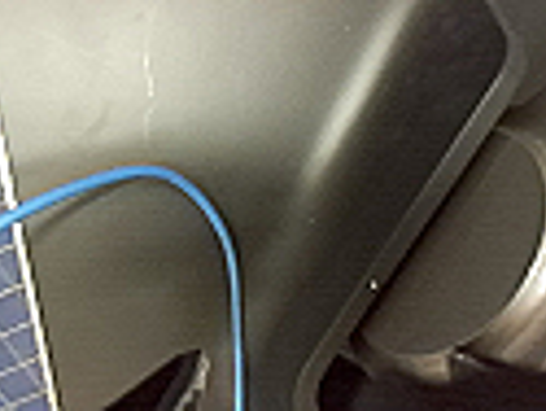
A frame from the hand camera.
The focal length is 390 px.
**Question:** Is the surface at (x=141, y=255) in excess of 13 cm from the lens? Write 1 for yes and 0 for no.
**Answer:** 1

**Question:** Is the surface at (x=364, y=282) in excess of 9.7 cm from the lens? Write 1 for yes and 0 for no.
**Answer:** 1

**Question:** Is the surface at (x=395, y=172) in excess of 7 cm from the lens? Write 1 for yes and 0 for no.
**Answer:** 1

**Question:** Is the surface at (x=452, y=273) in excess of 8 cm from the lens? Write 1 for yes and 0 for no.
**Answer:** 1

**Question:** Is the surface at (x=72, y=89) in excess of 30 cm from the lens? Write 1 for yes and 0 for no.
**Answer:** 0

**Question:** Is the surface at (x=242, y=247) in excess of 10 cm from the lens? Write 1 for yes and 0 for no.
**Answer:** 1

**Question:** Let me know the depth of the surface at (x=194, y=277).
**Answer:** about 17.5 cm

